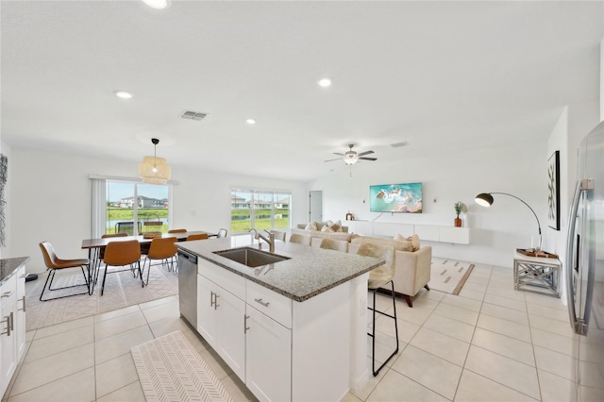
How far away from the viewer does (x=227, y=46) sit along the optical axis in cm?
179

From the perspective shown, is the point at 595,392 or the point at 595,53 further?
the point at 595,53

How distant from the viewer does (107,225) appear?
5.17m

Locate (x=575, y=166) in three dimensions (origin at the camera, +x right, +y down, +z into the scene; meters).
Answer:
(3.41, -0.43, 2.90)

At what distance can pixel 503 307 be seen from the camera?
298 cm

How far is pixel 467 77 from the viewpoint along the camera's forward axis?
2268 mm

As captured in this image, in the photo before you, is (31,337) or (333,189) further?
(333,189)

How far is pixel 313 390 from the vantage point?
1.40 m

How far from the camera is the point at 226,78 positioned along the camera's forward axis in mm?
2234

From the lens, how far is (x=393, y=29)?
1.65 meters

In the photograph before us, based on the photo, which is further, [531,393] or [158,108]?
[158,108]

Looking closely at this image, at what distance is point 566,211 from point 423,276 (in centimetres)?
194

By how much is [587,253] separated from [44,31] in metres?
3.28

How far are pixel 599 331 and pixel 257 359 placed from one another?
164 cm

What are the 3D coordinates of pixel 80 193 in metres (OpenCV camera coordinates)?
(-4.58, -0.15, 4.82)

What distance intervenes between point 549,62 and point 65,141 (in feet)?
21.1

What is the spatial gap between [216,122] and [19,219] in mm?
4266

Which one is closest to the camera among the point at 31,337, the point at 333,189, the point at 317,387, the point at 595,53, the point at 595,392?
the point at 595,392

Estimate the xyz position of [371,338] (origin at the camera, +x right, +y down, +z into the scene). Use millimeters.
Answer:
(687, 1360, 2303)

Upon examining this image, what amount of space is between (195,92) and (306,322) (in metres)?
2.45

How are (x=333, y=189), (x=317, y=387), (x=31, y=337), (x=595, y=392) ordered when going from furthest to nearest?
(x=333, y=189) > (x=31, y=337) > (x=317, y=387) > (x=595, y=392)

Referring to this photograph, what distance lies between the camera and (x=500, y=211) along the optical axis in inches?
194

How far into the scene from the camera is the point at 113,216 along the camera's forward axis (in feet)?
17.3
